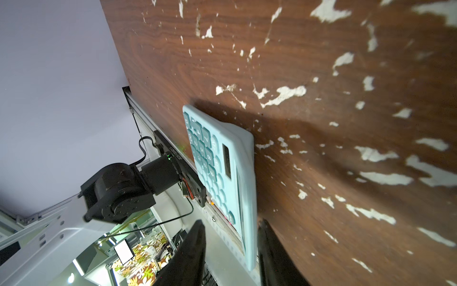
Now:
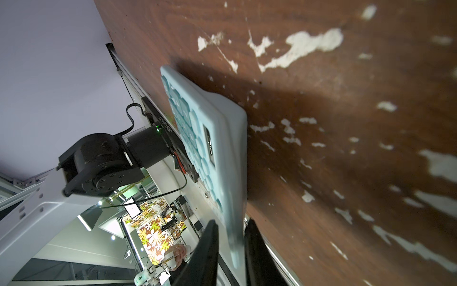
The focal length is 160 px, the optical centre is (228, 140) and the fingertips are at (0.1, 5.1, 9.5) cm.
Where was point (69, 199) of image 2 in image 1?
[89, 224]
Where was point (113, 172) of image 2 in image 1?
[130, 198]
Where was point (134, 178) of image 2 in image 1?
[146, 204]
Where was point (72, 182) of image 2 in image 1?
[93, 208]
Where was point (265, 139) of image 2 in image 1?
[267, 153]
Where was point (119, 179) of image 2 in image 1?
[134, 205]
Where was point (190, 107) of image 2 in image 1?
[210, 133]
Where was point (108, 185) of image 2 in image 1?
[124, 210]
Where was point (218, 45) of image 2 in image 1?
[232, 91]
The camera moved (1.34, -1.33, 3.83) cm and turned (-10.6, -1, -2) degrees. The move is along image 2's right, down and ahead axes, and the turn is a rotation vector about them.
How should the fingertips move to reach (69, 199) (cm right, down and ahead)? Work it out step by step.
In image 1: (89, 224)
Lens distortion: small
Corrected for the turn = (89, 224) rotated by (10.6, 1, 2) degrees = (101, 184)
Disparity in x = 101 - 69 = 32 px
Pixels from centre = 101 - 228 = -127 px
Depth = (focal length · move right - pixels from centre · move ahead) / disparity = (160 · 1.34 - (-127) · 3.83) / 32 = (214.4 - (-486.41)) / 32 = 700.81 / 32 = 21.9 cm
Right of the camera ≈ -21.8 cm
Down from the camera ≈ 7.6 cm
From the fingertips = (right, down, depth) - fingertips = (-21.8, 7.6, 21.9) - (0.1, 5.1, 9.5) = (-21.9, 2.5, 12.4) cm
Would closing now pinch that exact spot? no
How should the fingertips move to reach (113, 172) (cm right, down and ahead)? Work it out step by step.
In image 1: (130, 198)
Lens distortion: small
Corrected for the turn = (130, 198) rotated by (10.6, 1, 2) degrees = (137, 163)
Disparity in x = 137 - 113 = 24 px
Pixels from centre = 137 - 228 = -91 px
Depth = (focal length · move right - pixels from centre · move ahead) / disparity = (160 · 1.34 - (-91) · 3.83) / 24 = (214.4 - (-348.53)) / 24 = 562.93 / 24 = 23.5 cm
Right of the camera ≈ -16.9 cm
Down from the camera ≈ 4.5 cm
From the fingertips = (right, down, depth) - fingertips = (-16.9, 4.5, 23.5) - (0.1, 5.1, 9.5) = (-17.0, -0.6, 14.0) cm
Would closing now pinch that exact spot? no
